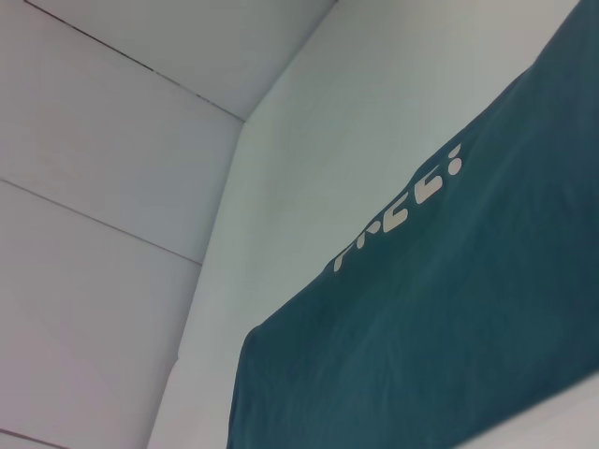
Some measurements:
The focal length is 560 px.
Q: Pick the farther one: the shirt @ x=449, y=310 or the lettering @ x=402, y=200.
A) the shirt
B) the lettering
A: B
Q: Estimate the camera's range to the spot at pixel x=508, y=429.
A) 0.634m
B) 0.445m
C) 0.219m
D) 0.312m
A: D
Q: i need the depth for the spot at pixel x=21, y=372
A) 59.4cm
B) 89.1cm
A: B
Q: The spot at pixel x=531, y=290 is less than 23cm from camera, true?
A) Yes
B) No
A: B
